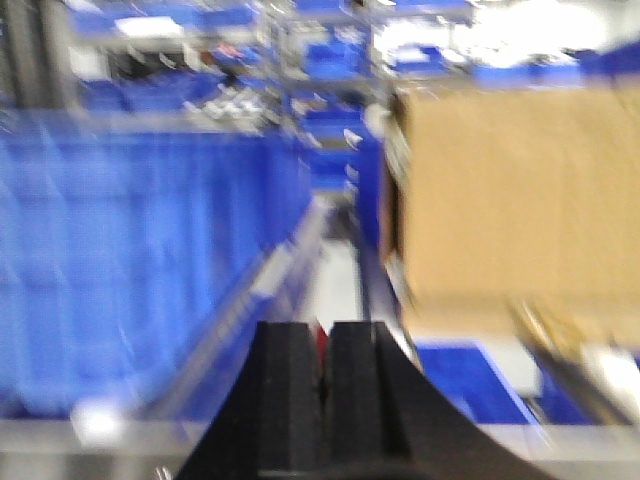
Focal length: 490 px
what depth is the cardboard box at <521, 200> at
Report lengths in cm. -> 35.3
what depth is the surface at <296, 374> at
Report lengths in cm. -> 9.4
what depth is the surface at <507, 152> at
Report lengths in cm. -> 35.0
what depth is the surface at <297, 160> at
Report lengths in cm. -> 70.9
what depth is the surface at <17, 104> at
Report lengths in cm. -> 90.3
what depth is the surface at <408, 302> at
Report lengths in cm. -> 38.4
